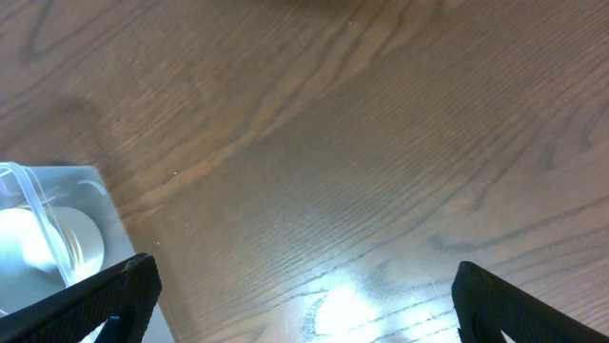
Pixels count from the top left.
### how far r the fingers from the container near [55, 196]
Use cm.
34.7 cm

